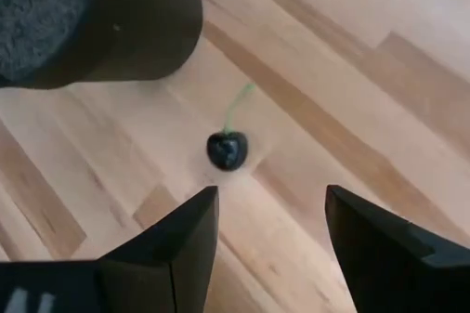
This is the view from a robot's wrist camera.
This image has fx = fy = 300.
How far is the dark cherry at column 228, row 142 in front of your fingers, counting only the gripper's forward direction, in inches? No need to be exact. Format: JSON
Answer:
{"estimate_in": 3}
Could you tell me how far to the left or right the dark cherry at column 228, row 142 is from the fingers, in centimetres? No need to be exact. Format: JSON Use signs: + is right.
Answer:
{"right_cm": -2}
